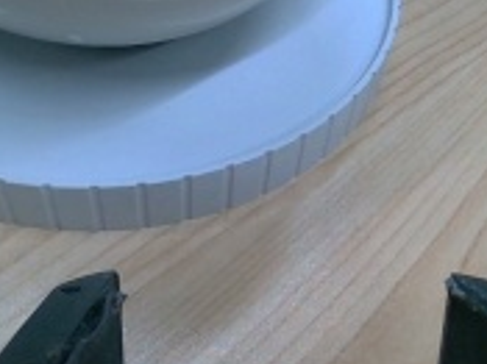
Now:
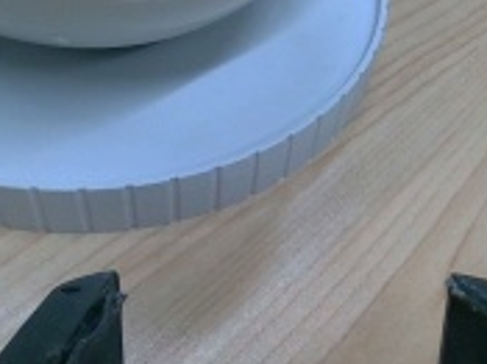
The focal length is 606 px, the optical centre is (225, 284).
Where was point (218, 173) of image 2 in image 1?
[231, 171]
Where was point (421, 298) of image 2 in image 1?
[432, 299]
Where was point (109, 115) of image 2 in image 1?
[122, 113]
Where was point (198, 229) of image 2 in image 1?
[210, 227]
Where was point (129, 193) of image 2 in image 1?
[141, 190]
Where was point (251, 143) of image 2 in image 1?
[264, 141]
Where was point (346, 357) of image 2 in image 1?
[358, 356]
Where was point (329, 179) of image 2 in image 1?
[341, 178]
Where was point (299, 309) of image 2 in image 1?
[310, 308]
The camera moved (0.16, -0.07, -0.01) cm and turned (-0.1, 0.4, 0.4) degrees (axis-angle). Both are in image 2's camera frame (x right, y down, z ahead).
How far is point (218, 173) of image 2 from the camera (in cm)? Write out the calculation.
Match in image 1: (231, 171)
Lens distortion: small
Corrected for the turn = (231, 171) rotated by (0.1, -0.4, -0.4) degrees = (226, 170)
Disparity in x = 226 − 218 = 8 px, too small to triangulate
Depth ≈ 13.9 cm
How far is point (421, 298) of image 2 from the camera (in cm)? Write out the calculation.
Match in image 1: (432, 299)
Lens distortion: small
Corrected for the turn = (432, 299) rotated by (0.1, -0.4, -0.4) degrees = (427, 296)
Disparity in x = 427 − 421 = 6 px, too small to triangulate
Depth ≈ 14.1 cm
